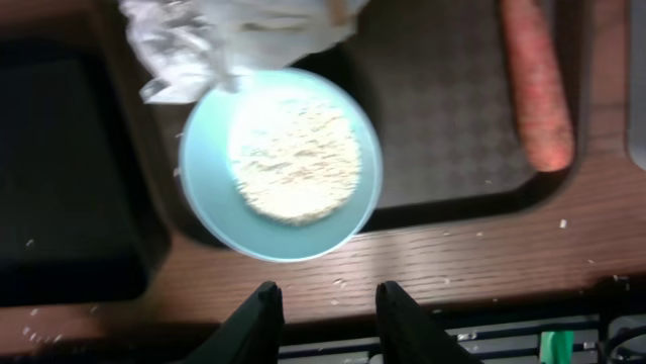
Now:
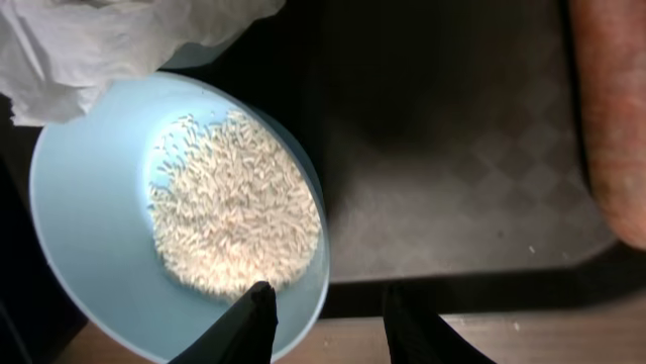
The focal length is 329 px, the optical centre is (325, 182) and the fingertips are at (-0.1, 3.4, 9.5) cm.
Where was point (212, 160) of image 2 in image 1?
[288, 126]
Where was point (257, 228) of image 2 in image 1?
[321, 169]
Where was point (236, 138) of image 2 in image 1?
[307, 111]
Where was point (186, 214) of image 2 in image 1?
[265, 164]
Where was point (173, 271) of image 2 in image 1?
[253, 205]
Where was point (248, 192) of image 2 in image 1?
[314, 146]
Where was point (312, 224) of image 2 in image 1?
[356, 167]
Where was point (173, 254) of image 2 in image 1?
[255, 192]
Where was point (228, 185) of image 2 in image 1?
[299, 142]
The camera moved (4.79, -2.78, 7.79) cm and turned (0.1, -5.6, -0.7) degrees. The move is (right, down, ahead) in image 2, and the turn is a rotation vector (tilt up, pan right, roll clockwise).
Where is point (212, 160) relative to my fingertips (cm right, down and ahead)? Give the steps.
In image 1: (288, 126)
Lens distortion: small
With the camera's turn undone = (288, 126) rotated by (-0.1, 5.6, 0.7) degrees = (321, 127)
Disparity in x = 321 - 212 = 109 px
Pixels from centre = 321 - 325 = -4 px
Depth = (focal length × move right - pixels from centre × move ahead) / disparity = (329 × 4.79 - (-4) × 7.79) / 109 = (1575.91 - (-31.16)) / 109 = 1607.07 / 109 = 14.7 cm
Right of the camera = (x - centre x) × depth / focal length = (212 - 325) × 14.7 / 329 = -5.0 cm
Down from the camera = (y - centre y) × depth / focal length = (160 - 182) × 14.7 / 329 = -1.0 cm
From the fingertips = (right, down, depth) - fingertips = (-5.0, -1.0, 14.7) - (-0.1, 3.4, 9.5) = (-4.9, -4.4, 5.2) cm
If I closed now, would that point be between the fingertips? no
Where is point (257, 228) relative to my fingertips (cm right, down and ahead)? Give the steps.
In image 1: (321, 169)
Lens distortion: small
With the camera's turn undone = (321, 169) rotated by (-0.1, 5.6, 0.7) degrees = (353, 170)
Disparity in x = 353 - 257 = 96 px
Pixels from centre = 353 - 325 = 28 px
Depth = (focal length × move right - pixels from centre × move ahead) / disparity = (329 × 4.79 - 28 × 7.79) / 96 = (1575.91 - 218.12) / 96 = 1357.79 / 96 = 14.1 cm
Right of the camera = (x - centre x) × depth / focal length = (257 - 325) × 14.1 / 329 = -2.9 cm
Down from the camera = (y - centre y) × depth / focal length = (228 - 182) × 14.1 / 329 = 2.0 cm
From the fingertips = (right, down, depth) - fingertips = (-2.9, 2.0, 14.1) - (-0.1, 3.4, 9.5) = (-2.8, -1.4, 4.6) cm
If I closed now, would that point be between the fingertips? no
